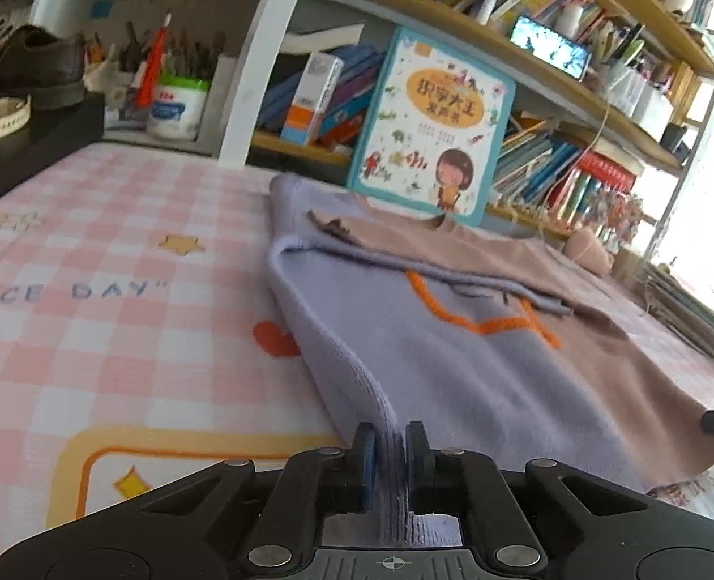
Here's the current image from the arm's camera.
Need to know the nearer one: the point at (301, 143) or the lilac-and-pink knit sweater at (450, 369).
Between the point at (301, 143) and the lilac-and-pink knit sweater at (450, 369), the one more in the foreground is the lilac-and-pink knit sweater at (450, 369).

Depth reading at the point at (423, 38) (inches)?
The z-distance from the camera to the point at (423, 38) is 22.9 inches.

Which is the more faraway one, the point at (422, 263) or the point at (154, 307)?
Ranking the point at (422, 263) and the point at (154, 307) by depth, the farther comes out as the point at (422, 263).

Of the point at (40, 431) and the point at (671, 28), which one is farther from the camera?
Between the point at (671, 28) and the point at (40, 431), the more distant from the lens is the point at (671, 28).

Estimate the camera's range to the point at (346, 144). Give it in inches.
In this image, the depth of the point at (346, 144) is roughly 25.4 inches.

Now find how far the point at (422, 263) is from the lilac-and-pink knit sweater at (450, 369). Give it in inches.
The vector from the lilac-and-pink knit sweater at (450, 369) to the point at (422, 263) has a length of 5.9 inches.

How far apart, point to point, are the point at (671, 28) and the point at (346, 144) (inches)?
The point at (346, 144) lies at a distance from the point at (671, 28) of about 29.8 inches.

